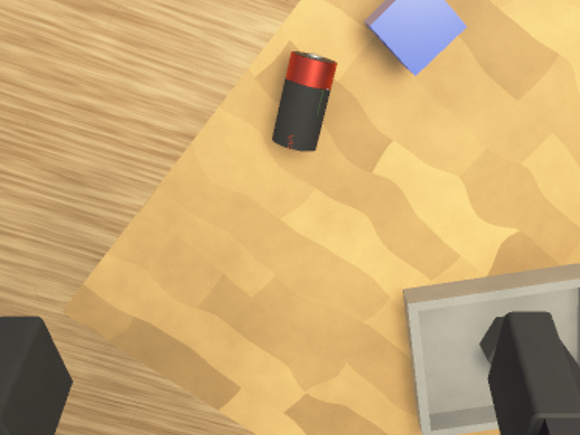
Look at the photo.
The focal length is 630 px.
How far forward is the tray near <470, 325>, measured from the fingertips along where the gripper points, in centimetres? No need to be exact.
20 centimetres

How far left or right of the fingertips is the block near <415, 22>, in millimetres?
right: 55 millimetres

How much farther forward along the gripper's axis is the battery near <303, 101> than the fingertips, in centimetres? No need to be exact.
23 centimetres

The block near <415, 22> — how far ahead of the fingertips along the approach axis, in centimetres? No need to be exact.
24 centimetres

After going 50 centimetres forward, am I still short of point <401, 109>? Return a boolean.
false

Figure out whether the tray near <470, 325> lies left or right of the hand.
right

